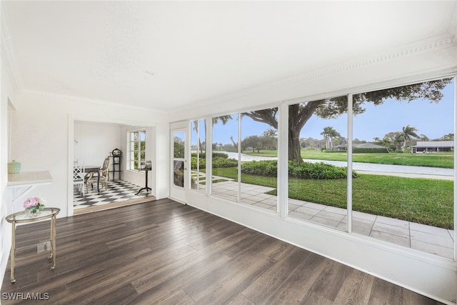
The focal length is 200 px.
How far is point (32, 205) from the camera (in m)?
2.301
